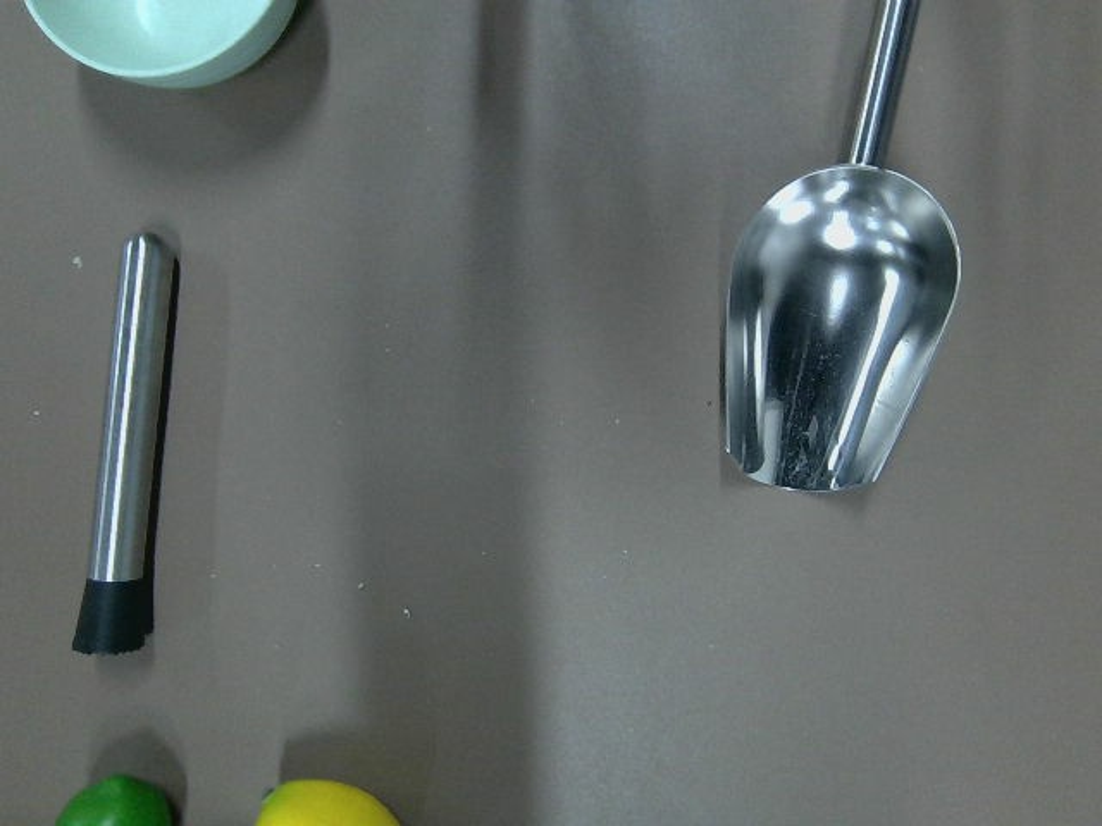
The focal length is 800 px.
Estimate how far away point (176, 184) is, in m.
0.411
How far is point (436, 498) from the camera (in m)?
0.396
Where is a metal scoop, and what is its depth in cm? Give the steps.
Location: (848, 262)
Edges: (760, 211), (957, 286)
Span in the image = √((957 − 760)² + (286 − 211)²) = 211 px
True span ≈ 8.9 cm
Depth = focal length × true span / span in the image = 800 × 8.9 / 211 = 33.7 cm
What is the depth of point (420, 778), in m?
0.394
